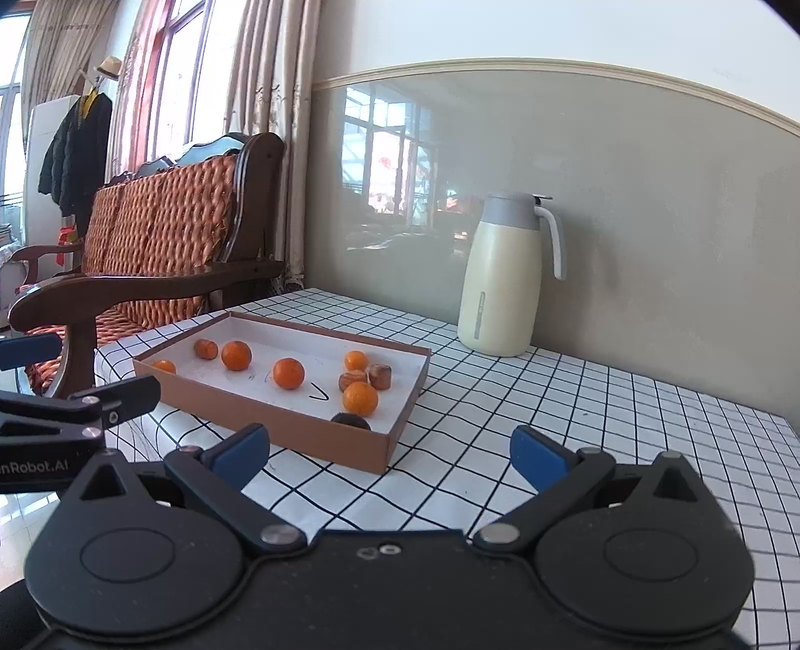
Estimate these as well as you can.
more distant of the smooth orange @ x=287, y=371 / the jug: The jug.
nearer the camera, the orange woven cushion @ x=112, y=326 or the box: The box.
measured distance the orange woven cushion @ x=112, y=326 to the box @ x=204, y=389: 98.5 cm.
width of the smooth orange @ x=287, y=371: 4.0 cm.
